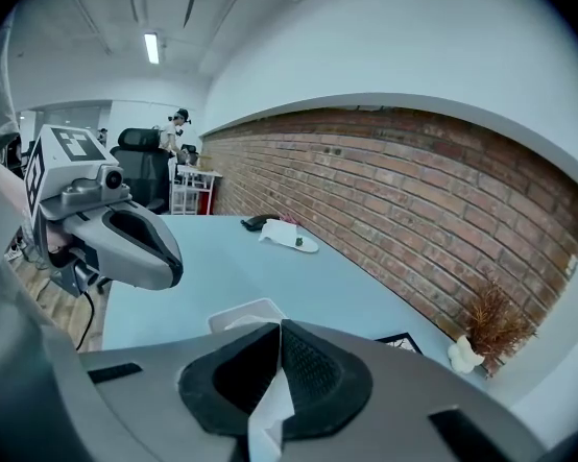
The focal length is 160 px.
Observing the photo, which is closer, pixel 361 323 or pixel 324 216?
pixel 361 323

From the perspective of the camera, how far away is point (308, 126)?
0.877 metres

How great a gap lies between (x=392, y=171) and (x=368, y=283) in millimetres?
444

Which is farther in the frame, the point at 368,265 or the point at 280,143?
the point at 280,143

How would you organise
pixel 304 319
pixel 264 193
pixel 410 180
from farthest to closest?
pixel 264 193
pixel 410 180
pixel 304 319

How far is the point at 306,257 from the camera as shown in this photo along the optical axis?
23.32 inches

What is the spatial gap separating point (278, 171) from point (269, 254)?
0.770 m

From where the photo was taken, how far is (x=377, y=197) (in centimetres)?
59.8

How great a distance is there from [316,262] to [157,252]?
0.530m

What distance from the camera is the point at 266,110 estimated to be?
39.22 inches

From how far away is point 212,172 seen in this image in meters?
2.115

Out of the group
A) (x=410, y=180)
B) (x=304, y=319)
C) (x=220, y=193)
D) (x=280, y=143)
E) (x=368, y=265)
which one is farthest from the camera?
(x=220, y=193)

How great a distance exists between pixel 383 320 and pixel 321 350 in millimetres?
451

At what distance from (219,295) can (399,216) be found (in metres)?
0.644

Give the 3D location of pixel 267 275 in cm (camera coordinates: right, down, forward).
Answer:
(-6.0, 12.6, 42.6)

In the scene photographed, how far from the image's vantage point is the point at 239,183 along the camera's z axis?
162.4 cm

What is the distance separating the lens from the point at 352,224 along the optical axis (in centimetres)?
68.4

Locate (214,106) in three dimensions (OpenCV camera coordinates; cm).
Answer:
(-132.0, -229.5, 232.0)

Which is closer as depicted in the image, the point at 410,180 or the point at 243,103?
the point at 410,180

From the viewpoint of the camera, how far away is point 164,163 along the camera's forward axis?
3.068ft

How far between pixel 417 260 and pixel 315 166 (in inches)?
26.35

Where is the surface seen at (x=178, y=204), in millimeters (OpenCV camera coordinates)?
(-1938, -493, 2430)

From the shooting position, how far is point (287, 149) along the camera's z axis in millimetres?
1027
